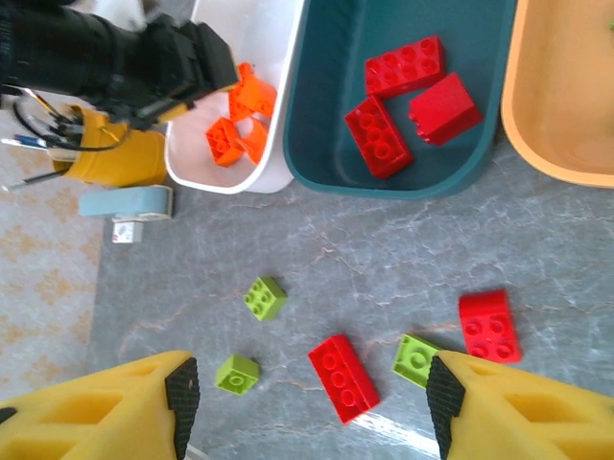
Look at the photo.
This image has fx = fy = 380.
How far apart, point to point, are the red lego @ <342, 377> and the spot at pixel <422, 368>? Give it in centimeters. Roughly 6.7 centimeters.
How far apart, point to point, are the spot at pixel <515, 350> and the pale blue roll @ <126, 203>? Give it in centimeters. Roughly 45.5 centimeters.
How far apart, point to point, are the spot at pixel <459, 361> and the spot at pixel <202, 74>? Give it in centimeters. Roughly 30.6 centimeters.
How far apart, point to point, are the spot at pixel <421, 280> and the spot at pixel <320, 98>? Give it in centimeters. Roughly 18.2 centimeters.
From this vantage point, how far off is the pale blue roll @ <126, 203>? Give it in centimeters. Roughly 48.0 centimeters.
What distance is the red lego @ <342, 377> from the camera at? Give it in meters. Roughly 0.310 meters.
